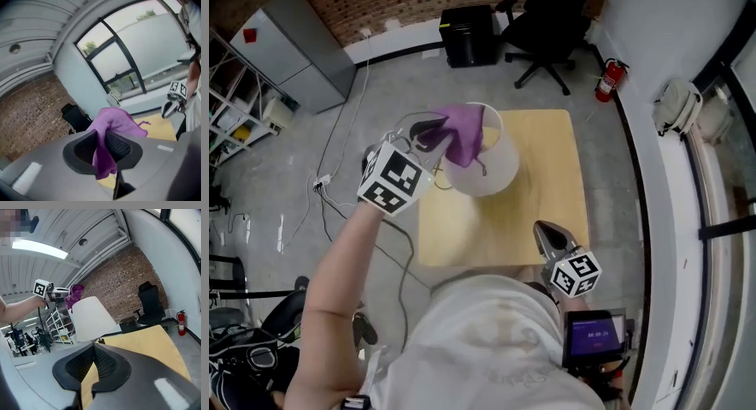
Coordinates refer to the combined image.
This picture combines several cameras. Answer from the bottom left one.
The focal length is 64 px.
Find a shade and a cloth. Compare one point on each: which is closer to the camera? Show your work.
Shade: pixel (90, 317), depth: about 25.4 cm
Cloth: pixel (75, 293), depth: about 31.6 cm
Depths: 25.4 < 31.6
Closer: shade
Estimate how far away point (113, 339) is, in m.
0.541
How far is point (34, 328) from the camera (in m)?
3.514
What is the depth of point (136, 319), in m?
1.605
